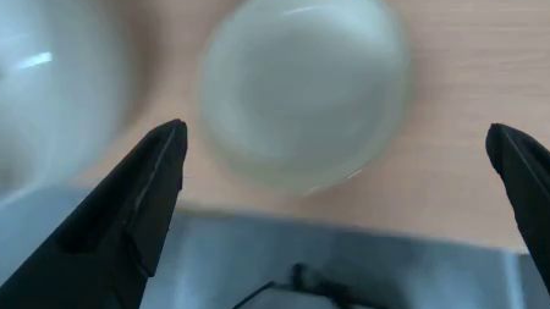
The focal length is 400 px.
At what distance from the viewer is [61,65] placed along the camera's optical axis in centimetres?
34.8

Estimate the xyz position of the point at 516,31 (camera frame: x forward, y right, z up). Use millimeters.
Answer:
(244, 156, 80)

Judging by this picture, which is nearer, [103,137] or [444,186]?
[444,186]

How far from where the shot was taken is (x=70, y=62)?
34.5cm

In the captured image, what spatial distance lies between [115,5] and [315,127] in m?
0.233

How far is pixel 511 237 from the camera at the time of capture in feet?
0.703

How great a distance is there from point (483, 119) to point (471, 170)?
3.4cm

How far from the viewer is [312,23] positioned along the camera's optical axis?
29.7cm

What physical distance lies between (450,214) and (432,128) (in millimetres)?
54

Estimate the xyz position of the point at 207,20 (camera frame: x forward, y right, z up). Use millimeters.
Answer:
(334, -55, 111)

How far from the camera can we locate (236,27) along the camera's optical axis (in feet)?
1.054

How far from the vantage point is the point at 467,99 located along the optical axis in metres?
0.243

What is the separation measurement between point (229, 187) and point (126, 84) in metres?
0.135

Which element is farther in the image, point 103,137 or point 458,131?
point 103,137

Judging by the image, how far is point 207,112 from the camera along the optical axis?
1.008ft

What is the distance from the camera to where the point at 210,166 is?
11.56 inches

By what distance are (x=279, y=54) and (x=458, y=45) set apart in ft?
0.416

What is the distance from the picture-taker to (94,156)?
1.081ft

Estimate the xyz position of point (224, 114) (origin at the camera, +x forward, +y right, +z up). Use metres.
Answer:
(0.301, -0.037, 0.030)

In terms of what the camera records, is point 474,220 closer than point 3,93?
Yes

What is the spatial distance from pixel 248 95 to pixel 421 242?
15.7 cm
